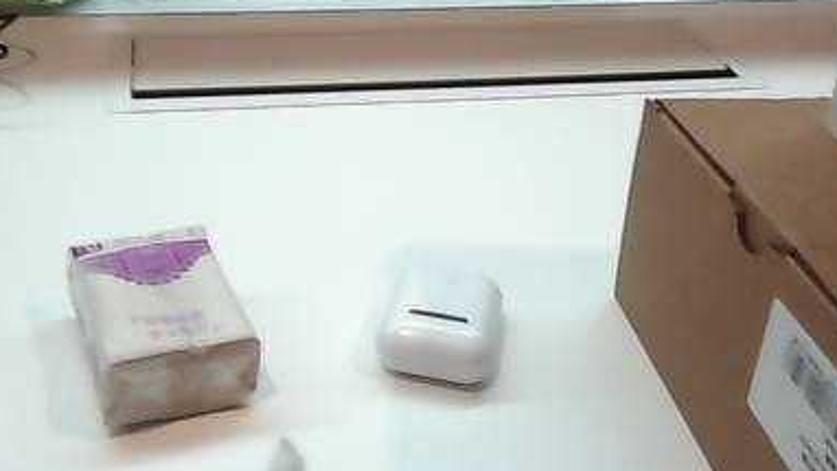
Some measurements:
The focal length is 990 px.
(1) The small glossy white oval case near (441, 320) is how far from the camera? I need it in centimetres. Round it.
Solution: approximately 35 centimetres
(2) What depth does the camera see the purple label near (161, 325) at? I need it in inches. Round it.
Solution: approximately 13 inches
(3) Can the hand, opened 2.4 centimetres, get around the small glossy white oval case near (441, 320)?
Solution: no
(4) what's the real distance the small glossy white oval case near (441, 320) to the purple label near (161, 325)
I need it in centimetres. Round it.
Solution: approximately 10 centimetres
